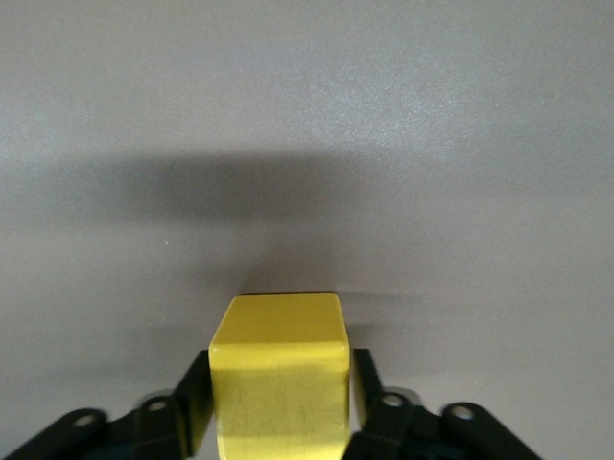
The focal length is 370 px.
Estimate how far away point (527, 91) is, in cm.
15.3
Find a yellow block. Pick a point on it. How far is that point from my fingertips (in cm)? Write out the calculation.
Where the fingertips would meet: at (284, 366), depth ≈ 16.4 cm
Yellow block: at (280, 347), depth ≈ 12.9 cm
Ahead = object depth − fingertip depth = 12.9 − 16.4 = -3.5 cm
Right of the fingertips ≈ 0.1 cm
Down from the fingertips ≈ -1.9 cm
Straight-line distance = √(ahead² + right² + down²) = √((-3.5)² + 0.1² + (-1.9)²) = 4.0 cm
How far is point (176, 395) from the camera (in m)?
0.120
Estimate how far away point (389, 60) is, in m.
0.151
